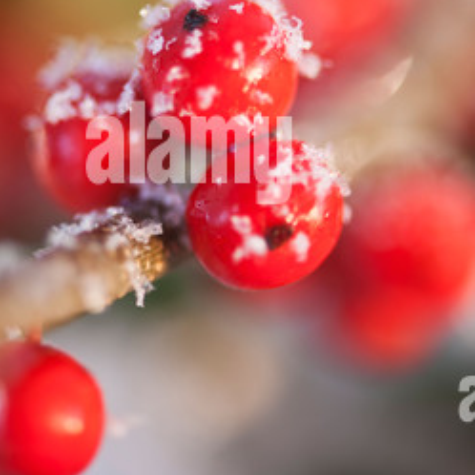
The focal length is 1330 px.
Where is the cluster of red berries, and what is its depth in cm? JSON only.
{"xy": [206, 82], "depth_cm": 5.4}
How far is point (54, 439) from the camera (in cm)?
6.0
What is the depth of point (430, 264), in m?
0.088
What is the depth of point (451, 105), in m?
0.094
